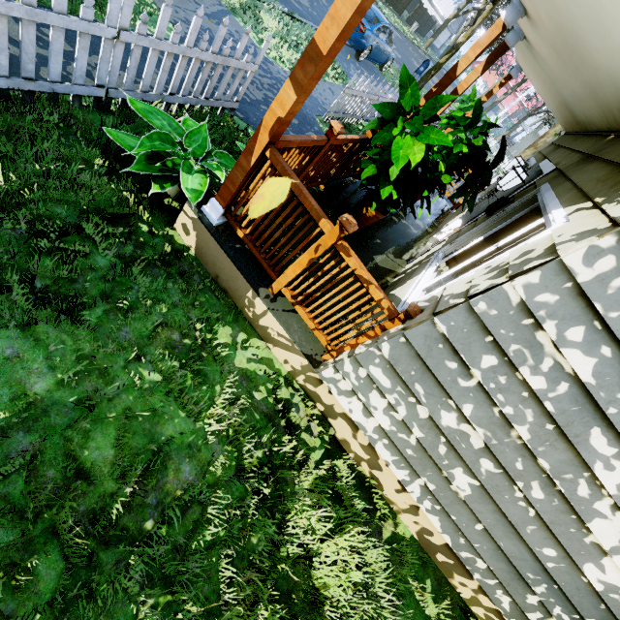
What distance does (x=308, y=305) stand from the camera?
326cm

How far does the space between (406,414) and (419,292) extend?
4.02 feet

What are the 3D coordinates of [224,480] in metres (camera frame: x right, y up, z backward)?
(-0.65, -1.29, -2.35)

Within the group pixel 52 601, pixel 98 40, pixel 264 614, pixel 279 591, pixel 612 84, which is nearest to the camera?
pixel 52 601

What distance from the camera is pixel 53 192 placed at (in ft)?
8.21

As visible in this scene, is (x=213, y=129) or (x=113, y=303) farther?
(x=213, y=129)

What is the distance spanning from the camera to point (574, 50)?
287 cm

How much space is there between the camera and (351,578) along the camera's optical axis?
8.14 ft

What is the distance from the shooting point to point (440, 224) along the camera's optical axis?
7.55 meters

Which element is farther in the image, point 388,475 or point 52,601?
point 388,475

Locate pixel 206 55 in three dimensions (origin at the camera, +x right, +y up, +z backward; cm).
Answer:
(-119, 293, -357)

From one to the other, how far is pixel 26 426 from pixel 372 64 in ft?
57.2

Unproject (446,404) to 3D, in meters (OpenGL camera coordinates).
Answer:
(1.03, -0.71, -2.35)

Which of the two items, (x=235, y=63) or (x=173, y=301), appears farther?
(x=235, y=63)

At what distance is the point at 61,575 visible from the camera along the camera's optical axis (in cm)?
163

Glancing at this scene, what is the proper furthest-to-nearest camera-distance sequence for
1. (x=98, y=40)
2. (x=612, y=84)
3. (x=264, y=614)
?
(x=98, y=40), (x=612, y=84), (x=264, y=614)

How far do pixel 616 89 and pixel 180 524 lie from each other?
4.70 m

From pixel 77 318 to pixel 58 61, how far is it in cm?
230

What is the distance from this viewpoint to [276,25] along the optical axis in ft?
25.7

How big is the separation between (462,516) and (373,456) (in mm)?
884

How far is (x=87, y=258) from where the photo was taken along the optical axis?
2.48 m

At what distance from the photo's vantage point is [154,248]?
2.88 metres

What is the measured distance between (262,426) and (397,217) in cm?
480
